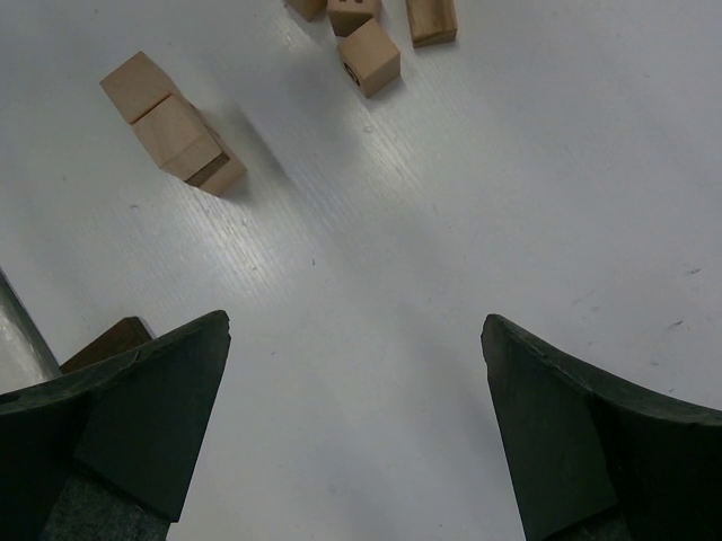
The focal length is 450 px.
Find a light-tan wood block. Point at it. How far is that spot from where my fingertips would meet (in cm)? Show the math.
Where the fingertips would meet: at (354, 322), depth: about 14.9 cm
Light-tan wood block: at (139, 85), depth: about 24.1 cm
Forward = object depth - fingertip depth = 24.1 - 14.9 = 9.2 cm
Right of the fingertips: about -12.2 cm
Down from the fingertips: about -11.9 cm
Distance = sqrt(forward^2 + right^2 + down^2) = sqrt(9.2^2 + (-12.2)^2 + (-11.9)^2) = 19.4 cm
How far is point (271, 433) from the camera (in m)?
0.303
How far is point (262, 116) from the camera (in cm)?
31.2
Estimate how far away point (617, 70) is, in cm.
29.5
